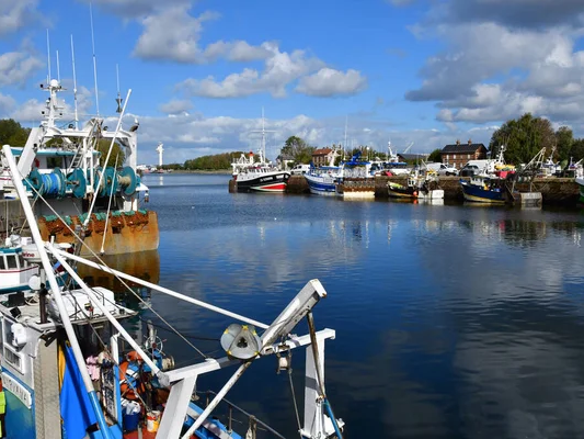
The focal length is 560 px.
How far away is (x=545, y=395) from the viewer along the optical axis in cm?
1895

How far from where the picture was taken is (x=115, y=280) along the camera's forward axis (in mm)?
35827

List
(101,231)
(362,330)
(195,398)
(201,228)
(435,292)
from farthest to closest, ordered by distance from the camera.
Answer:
(201,228) > (101,231) > (435,292) > (362,330) > (195,398)

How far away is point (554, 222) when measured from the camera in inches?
2756

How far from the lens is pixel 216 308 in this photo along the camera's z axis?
1093cm

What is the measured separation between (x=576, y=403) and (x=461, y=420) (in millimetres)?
4372

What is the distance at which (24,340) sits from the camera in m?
11.9

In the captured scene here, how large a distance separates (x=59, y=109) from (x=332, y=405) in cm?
3638

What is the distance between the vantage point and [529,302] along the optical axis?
30.7 m

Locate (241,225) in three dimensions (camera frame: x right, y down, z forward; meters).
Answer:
(-6.17, 0.74, 68.41)

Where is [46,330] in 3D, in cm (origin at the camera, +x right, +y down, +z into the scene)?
(-504, 229, 1156)

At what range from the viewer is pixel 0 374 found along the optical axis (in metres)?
14.2

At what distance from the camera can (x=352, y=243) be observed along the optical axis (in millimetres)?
53600

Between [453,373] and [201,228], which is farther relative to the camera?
[201,228]

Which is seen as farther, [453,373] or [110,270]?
[453,373]

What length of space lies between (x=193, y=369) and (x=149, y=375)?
5.72 metres

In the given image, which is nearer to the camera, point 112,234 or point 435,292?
point 435,292

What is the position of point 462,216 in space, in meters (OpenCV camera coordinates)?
(24.40, -0.39, 78.97)

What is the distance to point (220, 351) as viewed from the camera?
74.2 feet

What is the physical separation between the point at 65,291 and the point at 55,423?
10.1ft

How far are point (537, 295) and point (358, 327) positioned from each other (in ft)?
41.5

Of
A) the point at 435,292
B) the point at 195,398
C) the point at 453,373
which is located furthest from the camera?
the point at 435,292

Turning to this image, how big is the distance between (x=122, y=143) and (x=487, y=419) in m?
36.9
